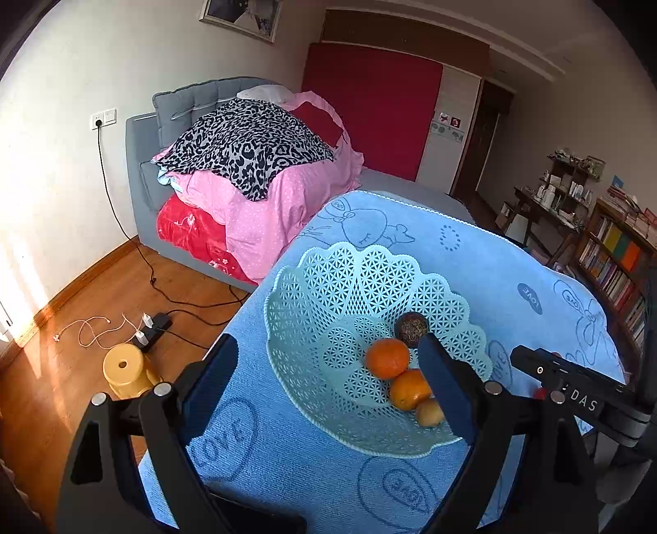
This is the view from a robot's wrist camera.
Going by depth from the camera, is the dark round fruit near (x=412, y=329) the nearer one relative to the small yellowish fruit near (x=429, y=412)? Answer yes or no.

no

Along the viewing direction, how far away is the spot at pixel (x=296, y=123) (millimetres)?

approximately 1268mm

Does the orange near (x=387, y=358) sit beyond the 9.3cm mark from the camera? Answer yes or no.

yes

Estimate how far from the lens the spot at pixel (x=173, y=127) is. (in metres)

approximately 1.13m

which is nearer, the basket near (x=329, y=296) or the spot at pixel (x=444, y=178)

the basket near (x=329, y=296)

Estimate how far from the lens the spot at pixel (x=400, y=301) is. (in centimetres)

approximately 28cm

